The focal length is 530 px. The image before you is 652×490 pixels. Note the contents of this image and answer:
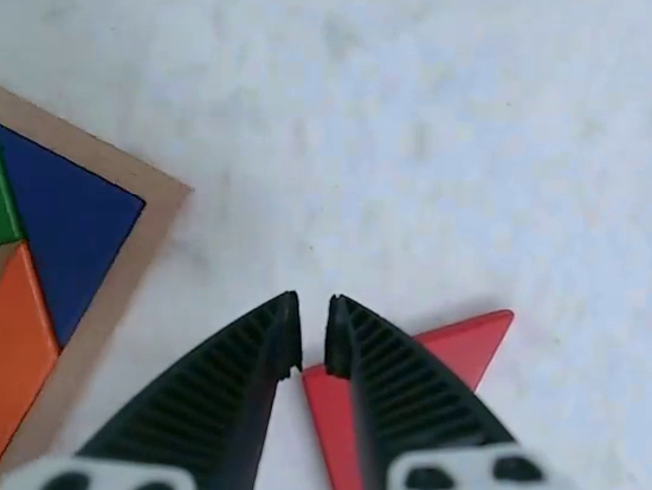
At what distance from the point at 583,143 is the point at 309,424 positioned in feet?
0.400

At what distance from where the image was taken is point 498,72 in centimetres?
16.4

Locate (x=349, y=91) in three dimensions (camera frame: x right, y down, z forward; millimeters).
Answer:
(7, -47, 162)

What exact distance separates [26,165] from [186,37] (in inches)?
2.31

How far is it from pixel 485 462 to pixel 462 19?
133 mm

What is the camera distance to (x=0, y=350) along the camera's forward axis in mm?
154

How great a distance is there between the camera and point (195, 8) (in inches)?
6.29

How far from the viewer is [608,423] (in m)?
0.169

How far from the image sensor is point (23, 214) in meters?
0.153

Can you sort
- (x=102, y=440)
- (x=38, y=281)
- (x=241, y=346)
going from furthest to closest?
(x=38, y=281) → (x=241, y=346) → (x=102, y=440)

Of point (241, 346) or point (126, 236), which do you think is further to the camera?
point (126, 236)

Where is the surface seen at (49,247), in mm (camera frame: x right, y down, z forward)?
(-79, 1, 154)

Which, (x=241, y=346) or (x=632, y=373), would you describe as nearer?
(x=241, y=346)

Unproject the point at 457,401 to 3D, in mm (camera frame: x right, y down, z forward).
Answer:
(22, 27, 91)

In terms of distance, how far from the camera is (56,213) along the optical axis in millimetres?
154

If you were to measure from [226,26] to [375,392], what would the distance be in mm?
119

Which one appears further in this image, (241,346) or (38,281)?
(38,281)

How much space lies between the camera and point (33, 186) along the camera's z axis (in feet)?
0.502

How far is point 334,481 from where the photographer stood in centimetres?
16.1

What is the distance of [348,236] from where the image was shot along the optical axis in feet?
0.537

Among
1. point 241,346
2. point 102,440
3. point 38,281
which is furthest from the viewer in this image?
point 38,281

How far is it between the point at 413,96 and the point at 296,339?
3.35 inches

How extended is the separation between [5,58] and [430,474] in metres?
0.162
